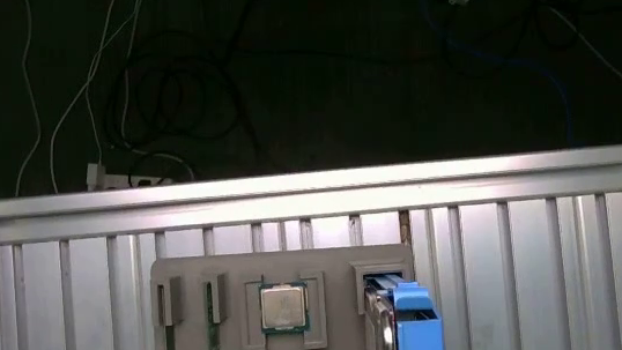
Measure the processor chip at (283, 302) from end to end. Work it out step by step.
True size ≈ 3.6 cm
Edge pixels: (283, 284), (285, 332)
Apparent size = √((285 − 283)² + (332 − 284)²) = 48 px
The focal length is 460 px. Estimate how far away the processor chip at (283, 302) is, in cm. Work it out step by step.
Depth = focal length × true size / apparent size = 460 × 3.6 / 48 = 34.5 cm
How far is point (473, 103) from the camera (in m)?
1.223
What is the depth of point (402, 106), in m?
1.221
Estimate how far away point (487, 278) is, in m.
0.368
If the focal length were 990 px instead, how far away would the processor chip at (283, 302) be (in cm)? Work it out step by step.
Depth = focal length × true size / apparent size = 990 × 3.6 / 48 = 74.2 cm
